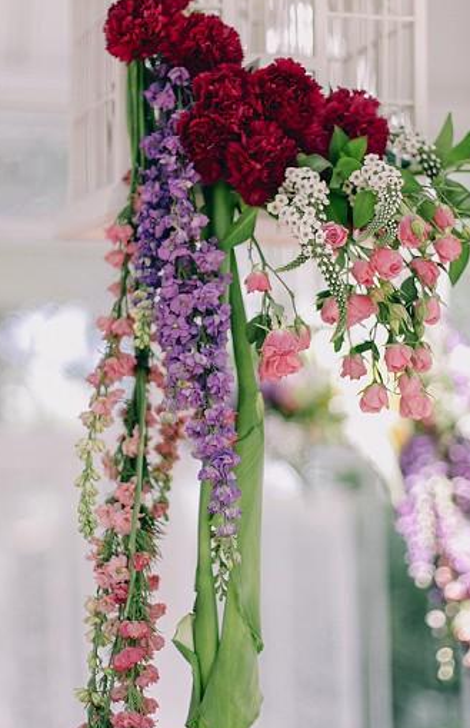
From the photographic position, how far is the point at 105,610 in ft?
7.85

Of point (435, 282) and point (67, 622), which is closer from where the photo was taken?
point (435, 282)

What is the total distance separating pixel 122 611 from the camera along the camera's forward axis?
240 centimetres

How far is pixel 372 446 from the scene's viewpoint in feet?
14.7

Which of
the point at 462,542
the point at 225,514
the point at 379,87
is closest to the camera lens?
the point at 225,514

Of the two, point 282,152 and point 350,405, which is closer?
point 282,152

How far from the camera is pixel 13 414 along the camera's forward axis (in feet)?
15.3

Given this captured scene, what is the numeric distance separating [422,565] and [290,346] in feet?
6.41

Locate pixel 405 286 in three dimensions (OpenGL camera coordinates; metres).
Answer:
(0.26, 0.12, -2.41)

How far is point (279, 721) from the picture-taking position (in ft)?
15.8

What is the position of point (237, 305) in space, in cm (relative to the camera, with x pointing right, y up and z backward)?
(0, 10, -260)

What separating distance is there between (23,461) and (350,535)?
112 cm

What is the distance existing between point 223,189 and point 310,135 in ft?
0.56

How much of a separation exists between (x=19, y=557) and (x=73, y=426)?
0.41 metres

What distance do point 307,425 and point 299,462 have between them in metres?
0.14

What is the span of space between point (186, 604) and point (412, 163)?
7.67 feet

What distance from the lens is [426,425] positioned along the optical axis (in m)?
4.53

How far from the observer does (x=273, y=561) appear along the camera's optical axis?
4.96 m

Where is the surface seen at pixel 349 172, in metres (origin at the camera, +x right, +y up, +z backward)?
(0.17, 0.29, -2.39)

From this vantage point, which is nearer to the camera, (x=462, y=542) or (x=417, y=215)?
(x=417, y=215)

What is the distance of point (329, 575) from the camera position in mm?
5011

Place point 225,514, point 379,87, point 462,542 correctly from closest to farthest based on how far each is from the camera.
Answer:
point 225,514 < point 379,87 < point 462,542

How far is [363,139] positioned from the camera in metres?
2.39
